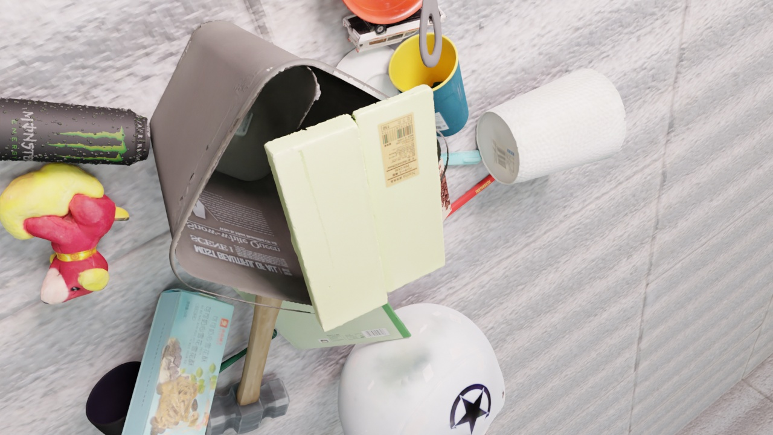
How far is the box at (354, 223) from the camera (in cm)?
44.6
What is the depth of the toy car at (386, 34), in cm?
61.4
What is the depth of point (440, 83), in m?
0.61
